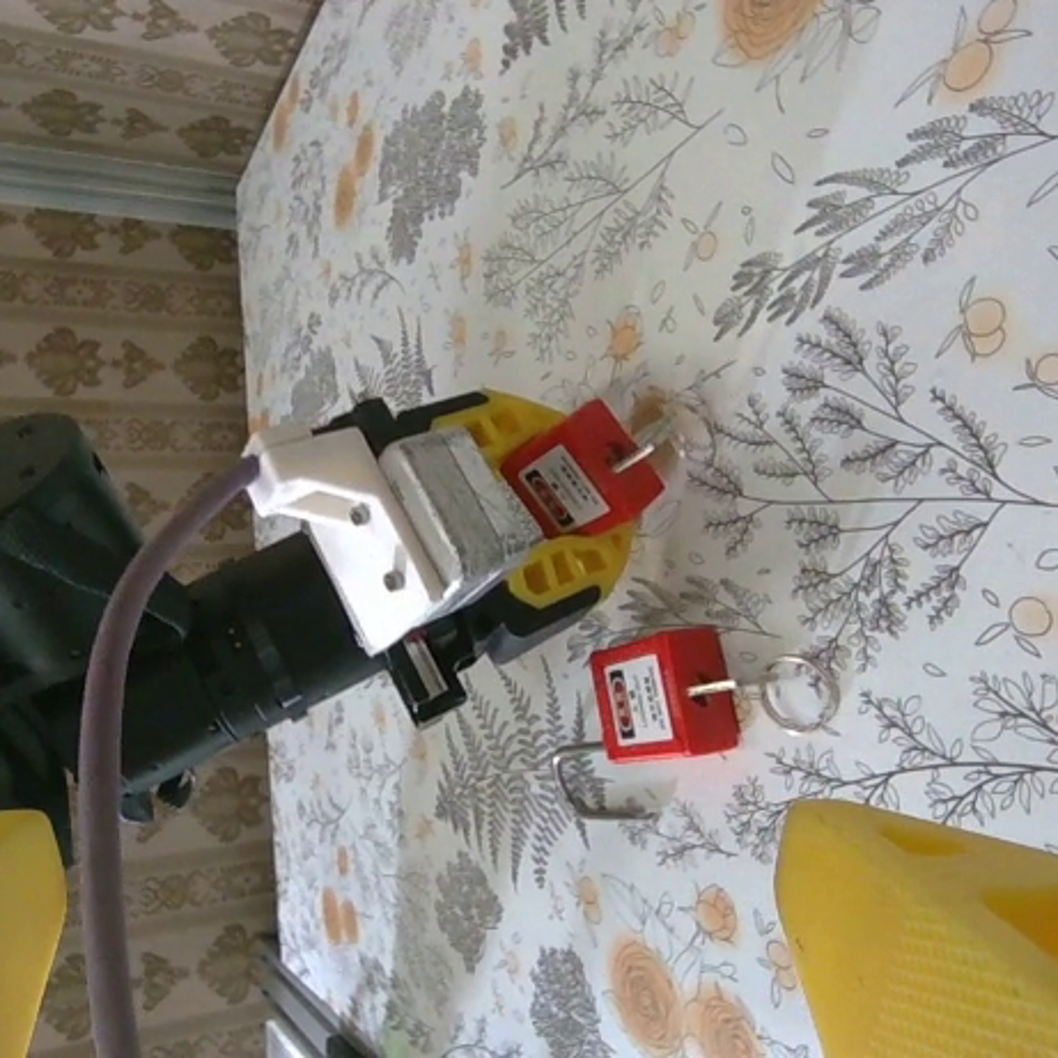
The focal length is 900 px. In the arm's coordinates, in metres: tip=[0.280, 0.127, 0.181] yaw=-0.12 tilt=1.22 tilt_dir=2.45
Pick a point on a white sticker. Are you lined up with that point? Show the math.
White sticker: at (556, 483)
Going straight down, the gripper lands: right of the image
Gap right in the image ~ -0.163 m
Gap up in the image ~ 0.063 m
Image right, in the arm's axes = (cos(yaw), sin(yaw)) = (cos(-0.12), sin(-0.12)) = (0.993, -0.120)
Image up, in the arm's axes = (-sin(yaw), cos(yaw)) = (0.120, 0.993)
Move = gap right * image right + gap up * image up = -0.163 * (0.993, -0.120) + 0.063 * (0.120, 0.993) = (-0.154, 0.082) m
Target = tip + move = (0.280, 0.127) + (-0.154, 0.082) = (0.126, 0.209) m
Length of the move = sqrt((-0.154)**2 + 0.082**2) = 0.174 m
Lined up (within 0.02 m)? 0.174 >= 0.02, so no
